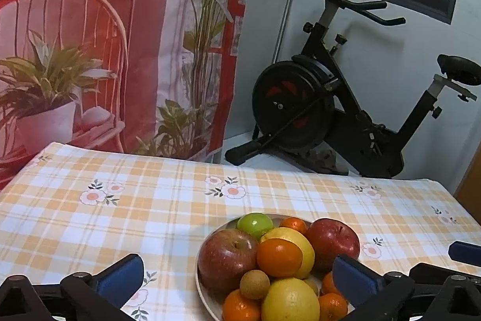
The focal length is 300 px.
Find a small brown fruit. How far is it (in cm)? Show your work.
Pixel: (255, 284)
Endpoints: (248, 299), (261, 270)
Size in the image = sqrt((261 - 248)**2 + (299 - 270)**2) = 32 px
Actual size ~ 2.8 cm
Depth = focal length * actual size / size in the image = 300 * 2.8 / 32 = 26.2 cm
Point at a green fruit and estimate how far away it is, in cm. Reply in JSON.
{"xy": [255, 224], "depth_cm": 32.7}
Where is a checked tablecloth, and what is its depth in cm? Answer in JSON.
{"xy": [86, 232], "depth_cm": 33.2}
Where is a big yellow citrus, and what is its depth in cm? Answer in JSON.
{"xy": [290, 307], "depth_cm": 23.6}
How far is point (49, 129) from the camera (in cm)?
49.6
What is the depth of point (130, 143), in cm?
74.2
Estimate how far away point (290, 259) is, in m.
0.258
